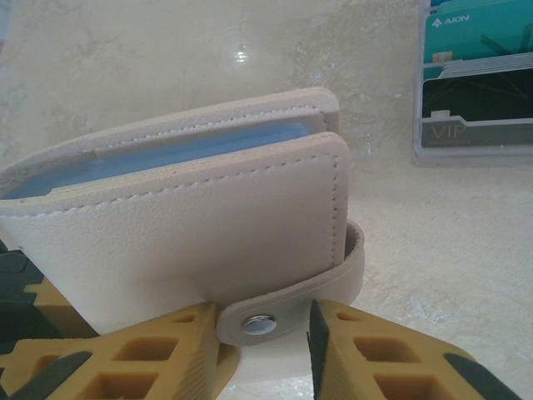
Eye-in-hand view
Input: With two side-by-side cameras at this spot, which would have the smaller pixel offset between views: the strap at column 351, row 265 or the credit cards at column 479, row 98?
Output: the credit cards
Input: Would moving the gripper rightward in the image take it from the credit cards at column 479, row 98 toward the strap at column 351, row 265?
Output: no
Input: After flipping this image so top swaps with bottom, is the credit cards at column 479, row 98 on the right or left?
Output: right
